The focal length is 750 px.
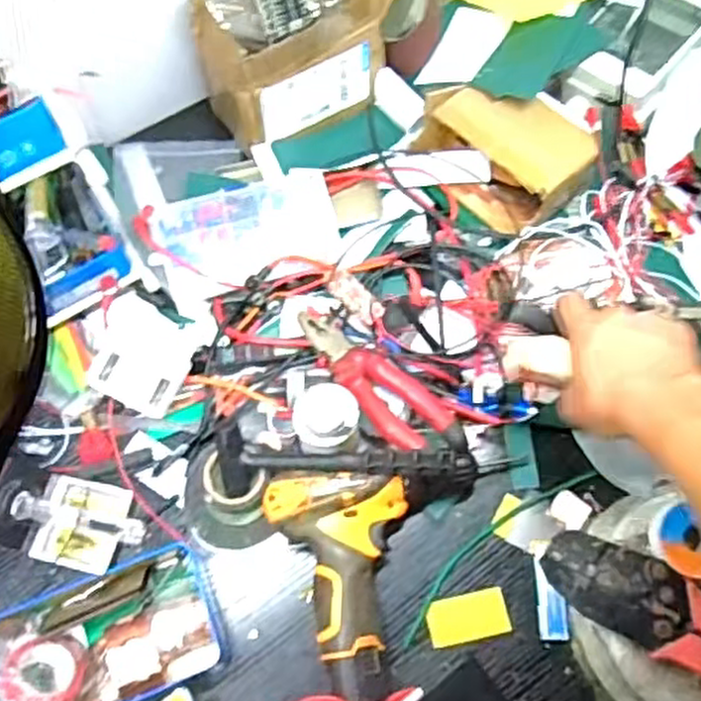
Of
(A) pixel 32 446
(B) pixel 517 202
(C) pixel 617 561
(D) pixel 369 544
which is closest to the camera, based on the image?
(C) pixel 617 561

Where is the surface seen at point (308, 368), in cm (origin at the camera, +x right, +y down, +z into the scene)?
(-3.9, 1.7, 69.4)

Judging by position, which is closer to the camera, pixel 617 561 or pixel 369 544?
pixel 617 561

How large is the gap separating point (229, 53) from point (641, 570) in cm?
56.4

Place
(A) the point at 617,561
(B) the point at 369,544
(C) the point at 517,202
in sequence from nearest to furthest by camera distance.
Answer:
(A) the point at 617,561, (B) the point at 369,544, (C) the point at 517,202

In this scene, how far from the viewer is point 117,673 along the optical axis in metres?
0.573

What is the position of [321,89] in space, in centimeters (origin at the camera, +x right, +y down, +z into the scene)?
(-3.1, -27.2, 76.4)

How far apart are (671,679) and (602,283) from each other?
34.9cm

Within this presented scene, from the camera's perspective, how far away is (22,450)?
2.285 feet

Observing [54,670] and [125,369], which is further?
[125,369]

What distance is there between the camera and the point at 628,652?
0.557 meters

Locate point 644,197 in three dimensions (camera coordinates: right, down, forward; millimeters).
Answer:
(319, -166, 807)

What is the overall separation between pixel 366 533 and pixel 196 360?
0.227m

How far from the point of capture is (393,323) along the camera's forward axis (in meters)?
0.765

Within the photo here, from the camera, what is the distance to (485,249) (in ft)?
2.489

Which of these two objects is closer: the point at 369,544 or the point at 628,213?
the point at 369,544

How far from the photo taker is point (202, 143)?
0.831m

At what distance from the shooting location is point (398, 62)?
82.3cm

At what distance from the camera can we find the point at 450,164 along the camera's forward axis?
0.783m

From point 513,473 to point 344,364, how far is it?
0.185m

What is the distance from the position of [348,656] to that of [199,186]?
47.5 cm

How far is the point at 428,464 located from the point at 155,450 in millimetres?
258

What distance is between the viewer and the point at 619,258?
0.743m
